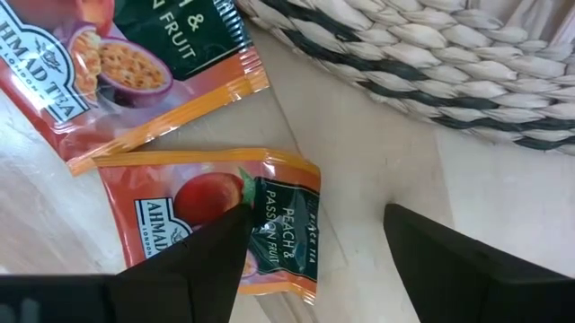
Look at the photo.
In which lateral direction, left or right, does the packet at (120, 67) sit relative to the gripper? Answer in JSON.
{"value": "left"}
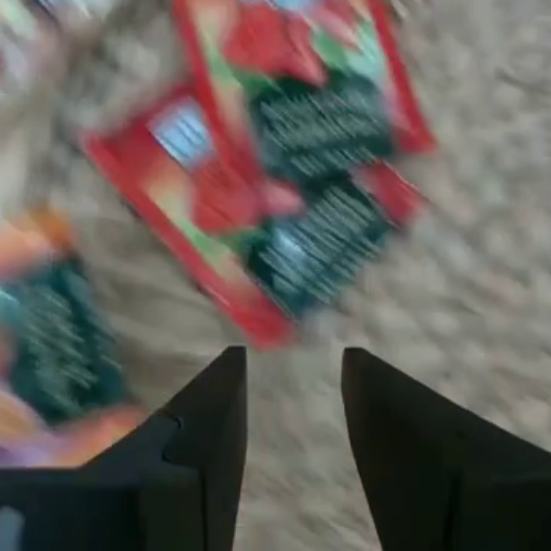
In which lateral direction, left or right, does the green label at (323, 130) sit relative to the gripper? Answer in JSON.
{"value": "right"}
